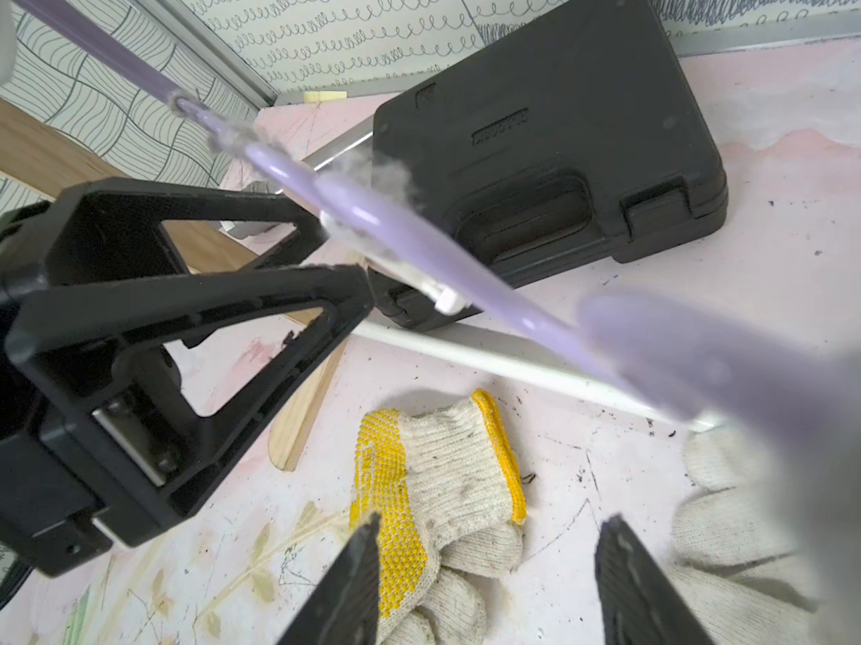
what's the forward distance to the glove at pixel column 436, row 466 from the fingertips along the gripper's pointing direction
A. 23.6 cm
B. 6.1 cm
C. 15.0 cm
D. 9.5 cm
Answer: C.
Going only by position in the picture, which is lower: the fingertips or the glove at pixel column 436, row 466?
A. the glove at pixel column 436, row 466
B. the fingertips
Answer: B.
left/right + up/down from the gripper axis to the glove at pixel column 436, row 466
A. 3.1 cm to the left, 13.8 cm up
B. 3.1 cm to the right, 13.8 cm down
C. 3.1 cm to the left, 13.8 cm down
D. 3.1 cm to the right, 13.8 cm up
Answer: C.
